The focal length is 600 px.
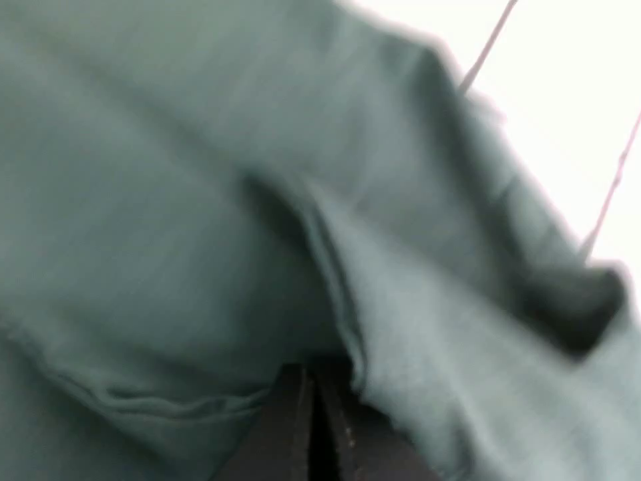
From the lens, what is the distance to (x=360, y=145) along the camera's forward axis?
0.159 meters

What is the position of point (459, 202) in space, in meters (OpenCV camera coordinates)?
(0.036, -0.010, 0.160)

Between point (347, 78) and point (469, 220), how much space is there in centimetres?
5.0

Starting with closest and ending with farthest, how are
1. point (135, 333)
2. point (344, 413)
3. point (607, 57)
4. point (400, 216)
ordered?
point (344, 413)
point (135, 333)
point (400, 216)
point (607, 57)

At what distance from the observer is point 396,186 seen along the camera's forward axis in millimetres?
158

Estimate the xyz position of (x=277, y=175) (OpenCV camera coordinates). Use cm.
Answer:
(-1.1, -1.6, 15.2)

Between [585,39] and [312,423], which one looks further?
[585,39]

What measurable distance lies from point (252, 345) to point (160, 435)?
2.7 cm

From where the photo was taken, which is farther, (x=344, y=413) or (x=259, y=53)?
(x=259, y=53)

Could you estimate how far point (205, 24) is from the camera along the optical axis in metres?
0.164

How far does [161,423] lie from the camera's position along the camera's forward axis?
124mm

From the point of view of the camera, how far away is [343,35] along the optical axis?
170 millimetres

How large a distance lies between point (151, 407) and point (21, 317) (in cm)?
3.4

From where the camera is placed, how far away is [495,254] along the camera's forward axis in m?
0.157

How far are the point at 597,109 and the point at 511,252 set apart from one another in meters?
0.054

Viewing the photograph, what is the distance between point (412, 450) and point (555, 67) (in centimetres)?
13.7

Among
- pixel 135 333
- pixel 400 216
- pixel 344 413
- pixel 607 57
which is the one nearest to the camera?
pixel 344 413

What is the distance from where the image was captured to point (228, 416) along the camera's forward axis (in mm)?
127

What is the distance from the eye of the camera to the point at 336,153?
6.19 inches

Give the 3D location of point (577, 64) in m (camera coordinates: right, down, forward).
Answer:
(0.075, -0.051, 0.182)

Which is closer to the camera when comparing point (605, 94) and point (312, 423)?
point (312, 423)

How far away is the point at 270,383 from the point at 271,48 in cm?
9.0

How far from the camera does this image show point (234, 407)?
0.421 feet
